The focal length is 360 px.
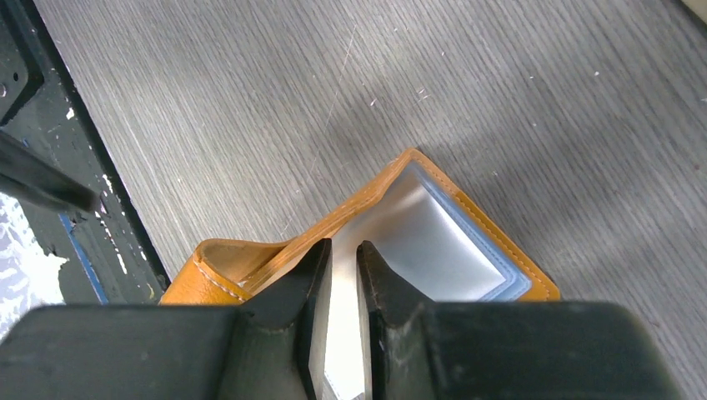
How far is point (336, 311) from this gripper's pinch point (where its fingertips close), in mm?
52

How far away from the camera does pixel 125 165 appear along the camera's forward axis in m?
0.24

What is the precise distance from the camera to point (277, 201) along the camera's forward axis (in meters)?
0.19

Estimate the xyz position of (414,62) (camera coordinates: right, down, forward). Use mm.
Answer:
(28, -60, 153)

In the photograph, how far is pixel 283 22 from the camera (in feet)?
0.57

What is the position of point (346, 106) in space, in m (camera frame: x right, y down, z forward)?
(-0.001, -0.046, 0.168)

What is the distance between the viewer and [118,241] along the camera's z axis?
249 mm

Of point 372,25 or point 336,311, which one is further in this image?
point 336,311

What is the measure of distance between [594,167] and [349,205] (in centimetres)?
9.8

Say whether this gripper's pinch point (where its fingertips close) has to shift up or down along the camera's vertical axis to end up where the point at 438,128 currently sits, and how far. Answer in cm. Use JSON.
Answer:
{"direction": "up", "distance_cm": 5.0}

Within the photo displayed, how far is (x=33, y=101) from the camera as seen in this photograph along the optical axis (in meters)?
0.26

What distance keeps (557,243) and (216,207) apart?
17.4cm

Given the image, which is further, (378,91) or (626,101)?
(378,91)

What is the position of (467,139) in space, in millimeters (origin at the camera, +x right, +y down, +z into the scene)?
(49, -27, 149)

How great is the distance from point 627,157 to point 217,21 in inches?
7.82

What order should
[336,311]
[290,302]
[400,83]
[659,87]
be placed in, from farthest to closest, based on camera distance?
[336,311]
[400,83]
[659,87]
[290,302]

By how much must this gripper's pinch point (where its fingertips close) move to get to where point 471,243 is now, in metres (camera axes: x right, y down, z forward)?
(0.054, -0.002, 0.002)

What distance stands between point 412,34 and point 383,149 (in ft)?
0.16

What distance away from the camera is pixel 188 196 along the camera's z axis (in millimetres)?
217

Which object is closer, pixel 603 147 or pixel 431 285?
pixel 603 147

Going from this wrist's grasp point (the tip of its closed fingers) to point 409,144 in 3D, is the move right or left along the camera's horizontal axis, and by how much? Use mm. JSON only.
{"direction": "right", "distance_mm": 30}

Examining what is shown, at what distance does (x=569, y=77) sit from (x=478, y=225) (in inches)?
2.54

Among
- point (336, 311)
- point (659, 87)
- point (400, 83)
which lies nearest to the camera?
point (659, 87)

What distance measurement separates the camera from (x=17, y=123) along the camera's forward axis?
0.897 ft

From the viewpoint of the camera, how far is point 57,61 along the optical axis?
24.8 cm

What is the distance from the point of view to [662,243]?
128mm

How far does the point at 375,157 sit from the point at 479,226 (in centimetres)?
5.5
